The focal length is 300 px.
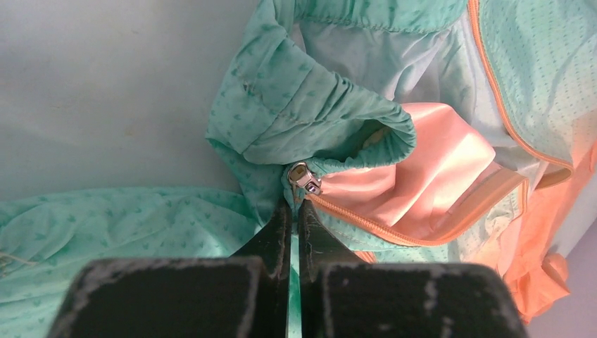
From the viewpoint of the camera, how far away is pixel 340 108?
0.383ft

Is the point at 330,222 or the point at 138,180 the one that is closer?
the point at 138,180

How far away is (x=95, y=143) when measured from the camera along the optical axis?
10.2 cm

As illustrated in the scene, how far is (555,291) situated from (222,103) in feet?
2.197

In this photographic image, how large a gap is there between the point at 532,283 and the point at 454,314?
615 mm

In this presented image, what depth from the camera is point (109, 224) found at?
3.60 inches

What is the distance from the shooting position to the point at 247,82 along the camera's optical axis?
106 millimetres

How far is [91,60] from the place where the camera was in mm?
93

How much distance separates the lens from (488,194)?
0.786ft

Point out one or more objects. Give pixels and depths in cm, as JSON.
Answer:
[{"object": "orange zip teeth", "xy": [366, 225], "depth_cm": 16.5}, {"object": "silver zipper slider", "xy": [304, 176], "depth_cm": 14.0}]

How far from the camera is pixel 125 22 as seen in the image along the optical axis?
0.094 meters

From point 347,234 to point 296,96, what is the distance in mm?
91

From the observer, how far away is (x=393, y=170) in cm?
16.8

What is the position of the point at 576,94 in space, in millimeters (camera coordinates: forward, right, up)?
(281, 258, 71)

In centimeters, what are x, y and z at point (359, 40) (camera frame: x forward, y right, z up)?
(12.9, 2.5, 5.5)

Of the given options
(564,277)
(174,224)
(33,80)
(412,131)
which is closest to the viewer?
(33,80)

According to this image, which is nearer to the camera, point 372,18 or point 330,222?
point 372,18

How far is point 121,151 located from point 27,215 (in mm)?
36
